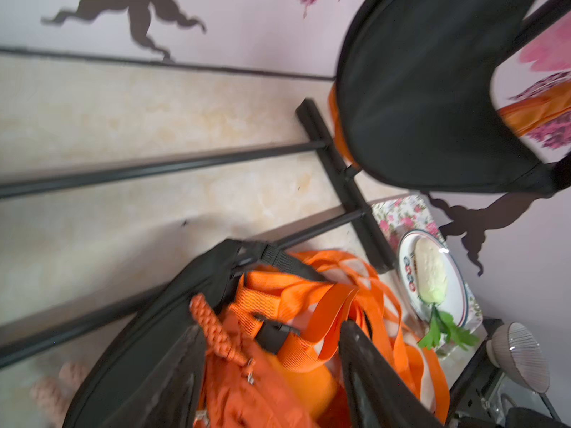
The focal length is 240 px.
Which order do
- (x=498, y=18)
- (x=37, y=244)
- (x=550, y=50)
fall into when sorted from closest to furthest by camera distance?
1. (x=498, y=18)
2. (x=37, y=244)
3. (x=550, y=50)

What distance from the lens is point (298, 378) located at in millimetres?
324

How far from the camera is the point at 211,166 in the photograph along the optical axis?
0.385 m

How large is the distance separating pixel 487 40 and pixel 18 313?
526 mm

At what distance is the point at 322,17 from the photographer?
0.562 m

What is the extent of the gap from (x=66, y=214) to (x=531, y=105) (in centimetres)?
56.1

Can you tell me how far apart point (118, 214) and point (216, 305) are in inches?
6.98

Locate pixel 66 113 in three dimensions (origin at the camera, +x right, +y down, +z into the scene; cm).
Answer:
(-31.2, -13.3, 31.3)

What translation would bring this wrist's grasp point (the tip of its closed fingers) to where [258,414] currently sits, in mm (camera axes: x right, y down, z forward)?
(-14, 98, 92)

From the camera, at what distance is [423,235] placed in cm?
57.8

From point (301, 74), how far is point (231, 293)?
24.07 inches

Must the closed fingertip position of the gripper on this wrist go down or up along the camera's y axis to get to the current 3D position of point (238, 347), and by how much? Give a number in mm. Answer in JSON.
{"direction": "down", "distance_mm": 70}

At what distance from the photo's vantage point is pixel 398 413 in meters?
0.061

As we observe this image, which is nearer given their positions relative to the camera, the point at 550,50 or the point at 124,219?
the point at 124,219

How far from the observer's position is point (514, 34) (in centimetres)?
23.5

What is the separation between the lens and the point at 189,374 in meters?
0.080

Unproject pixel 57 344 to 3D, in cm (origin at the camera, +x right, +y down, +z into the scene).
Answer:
(-21.6, 11.6, 21.5)

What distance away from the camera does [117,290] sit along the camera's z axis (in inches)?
10.80

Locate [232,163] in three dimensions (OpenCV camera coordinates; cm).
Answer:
(-9.4, -8.4, 40.9)

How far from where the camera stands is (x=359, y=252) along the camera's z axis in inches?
19.45

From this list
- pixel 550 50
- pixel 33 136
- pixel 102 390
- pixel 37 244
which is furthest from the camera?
pixel 550 50

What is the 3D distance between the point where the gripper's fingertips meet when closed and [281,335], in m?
0.211

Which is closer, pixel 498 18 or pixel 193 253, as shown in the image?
pixel 498 18

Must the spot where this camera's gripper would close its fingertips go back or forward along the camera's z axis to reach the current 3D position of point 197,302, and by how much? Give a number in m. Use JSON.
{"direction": "forward", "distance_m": 0.122}

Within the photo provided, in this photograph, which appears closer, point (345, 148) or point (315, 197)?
point (345, 148)

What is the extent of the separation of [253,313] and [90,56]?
0.469 meters

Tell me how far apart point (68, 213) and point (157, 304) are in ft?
0.595
